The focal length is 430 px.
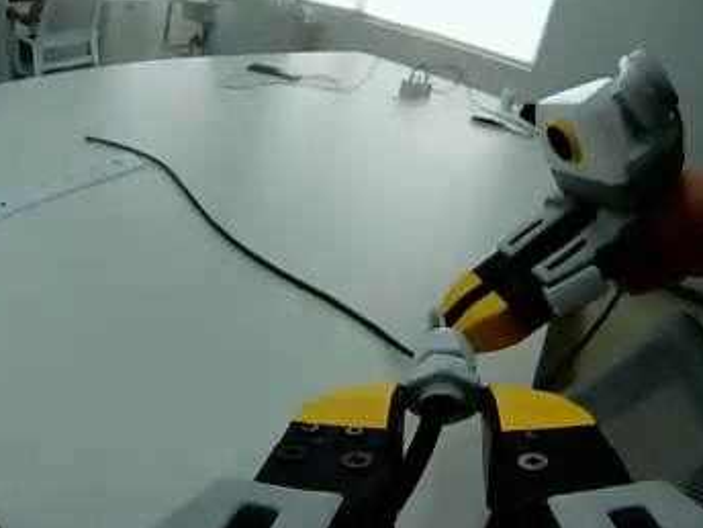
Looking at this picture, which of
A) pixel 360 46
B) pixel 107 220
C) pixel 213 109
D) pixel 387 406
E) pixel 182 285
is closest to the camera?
pixel 387 406

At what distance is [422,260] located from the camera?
53.7 centimetres

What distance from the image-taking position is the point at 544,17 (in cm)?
201.9

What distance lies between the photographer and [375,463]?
0.078m

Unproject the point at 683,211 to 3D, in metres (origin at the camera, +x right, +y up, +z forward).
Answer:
(0.189, 0.024, 0.195)

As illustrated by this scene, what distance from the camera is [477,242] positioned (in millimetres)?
609

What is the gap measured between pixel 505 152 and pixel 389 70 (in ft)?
3.072

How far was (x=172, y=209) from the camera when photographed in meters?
0.516

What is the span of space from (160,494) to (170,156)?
52.5 centimetres

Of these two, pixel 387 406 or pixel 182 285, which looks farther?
pixel 182 285

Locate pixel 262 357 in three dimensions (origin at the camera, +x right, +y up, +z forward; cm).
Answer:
(-7.8, -8.0, 36.3)

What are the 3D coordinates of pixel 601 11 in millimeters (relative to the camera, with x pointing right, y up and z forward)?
(1332, 1362, 1773)

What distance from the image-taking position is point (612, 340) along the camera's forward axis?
1708 millimetres

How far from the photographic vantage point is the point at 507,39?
220.3 centimetres

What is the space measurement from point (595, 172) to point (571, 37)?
236.3 centimetres

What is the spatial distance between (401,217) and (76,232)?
1.451ft

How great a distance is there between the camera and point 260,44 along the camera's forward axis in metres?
1.716

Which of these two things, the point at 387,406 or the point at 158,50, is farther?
the point at 158,50

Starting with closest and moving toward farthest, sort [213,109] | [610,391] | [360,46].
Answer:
[610,391] → [213,109] → [360,46]

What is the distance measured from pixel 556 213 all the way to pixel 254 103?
0.853m

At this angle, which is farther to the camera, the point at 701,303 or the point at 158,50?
the point at 158,50

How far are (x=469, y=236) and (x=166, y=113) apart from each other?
24.71 inches

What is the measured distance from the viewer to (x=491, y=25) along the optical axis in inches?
87.36
